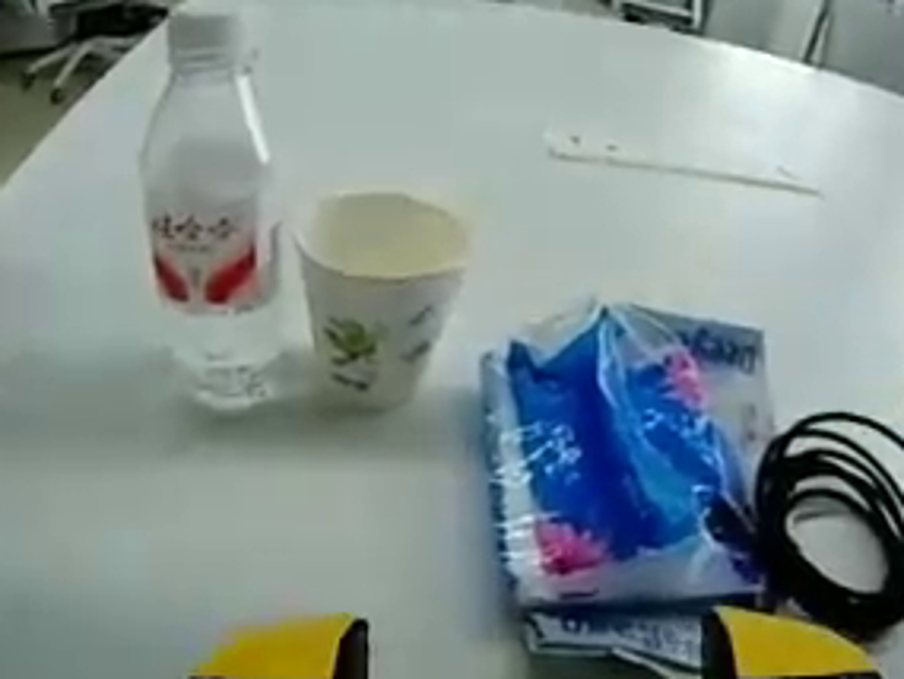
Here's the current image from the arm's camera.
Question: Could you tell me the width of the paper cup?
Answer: 5.9 centimetres

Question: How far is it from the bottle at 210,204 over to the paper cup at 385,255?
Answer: 9.6 centimetres

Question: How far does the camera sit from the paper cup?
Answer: 29.8 centimetres

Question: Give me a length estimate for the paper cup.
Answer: 9.4 centimetres

